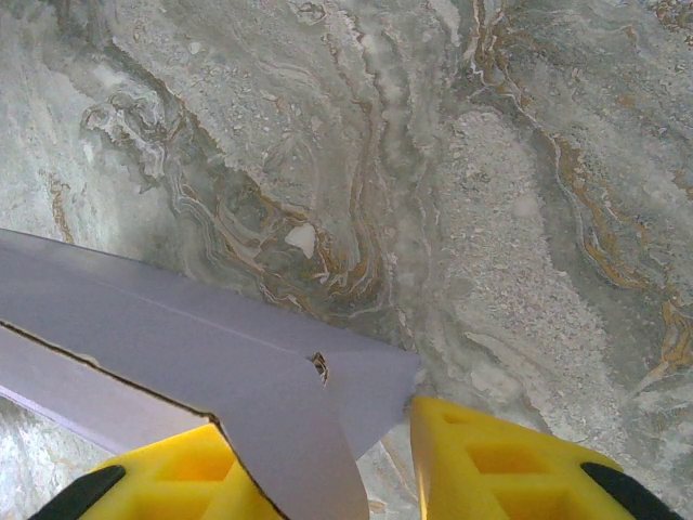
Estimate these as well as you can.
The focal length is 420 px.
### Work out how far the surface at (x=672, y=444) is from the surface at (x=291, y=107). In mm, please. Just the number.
273

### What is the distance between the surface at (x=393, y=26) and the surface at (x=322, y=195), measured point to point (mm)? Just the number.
118

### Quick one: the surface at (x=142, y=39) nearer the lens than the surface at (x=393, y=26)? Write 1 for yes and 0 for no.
0

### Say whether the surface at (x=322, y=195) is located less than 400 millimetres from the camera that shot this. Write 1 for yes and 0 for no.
1

